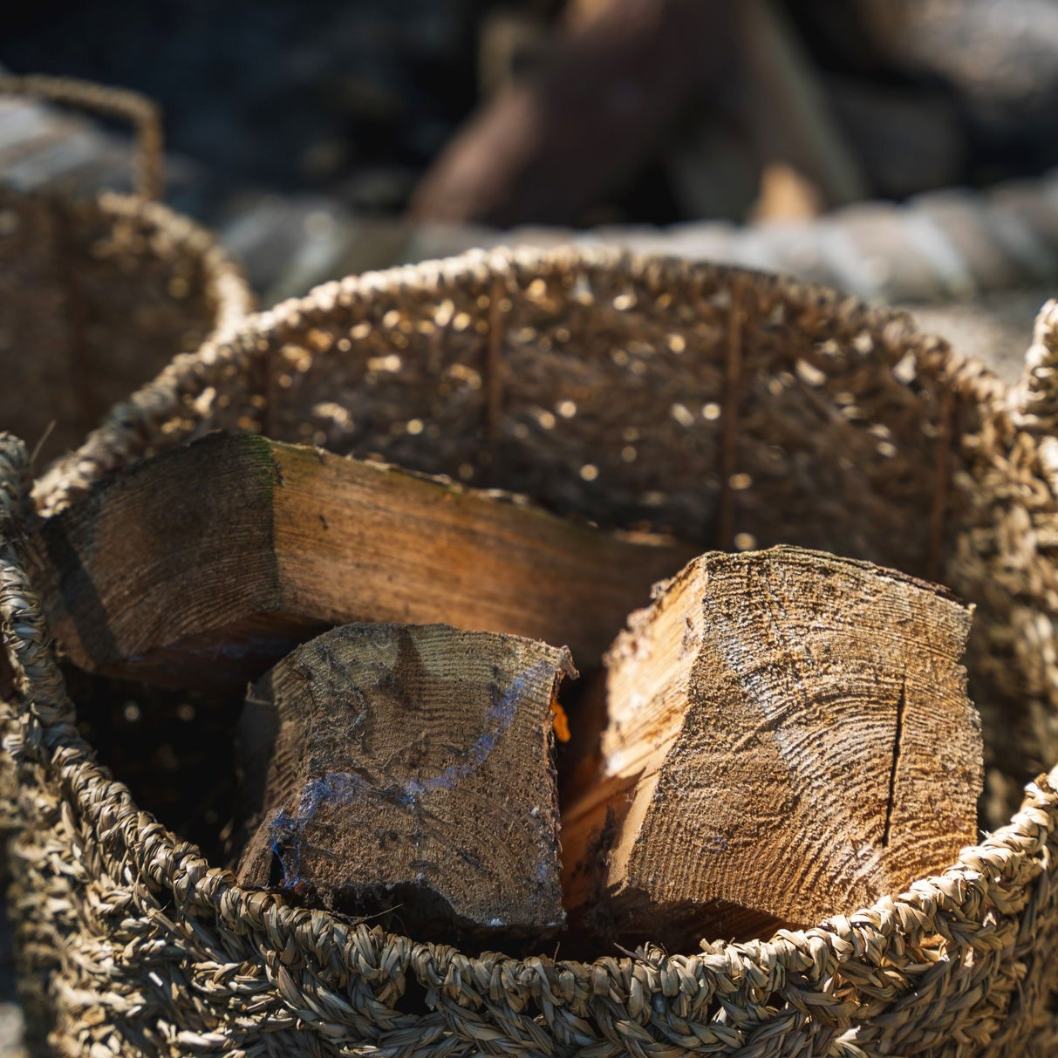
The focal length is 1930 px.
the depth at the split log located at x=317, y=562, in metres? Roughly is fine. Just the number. 0.77
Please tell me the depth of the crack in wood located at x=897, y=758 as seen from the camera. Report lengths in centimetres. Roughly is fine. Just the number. 70
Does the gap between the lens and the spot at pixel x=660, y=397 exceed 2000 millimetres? Nope
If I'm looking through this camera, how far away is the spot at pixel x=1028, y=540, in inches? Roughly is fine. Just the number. 33
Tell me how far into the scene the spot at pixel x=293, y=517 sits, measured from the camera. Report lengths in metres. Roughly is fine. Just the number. 0.77
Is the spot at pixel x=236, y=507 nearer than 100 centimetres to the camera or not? Yep
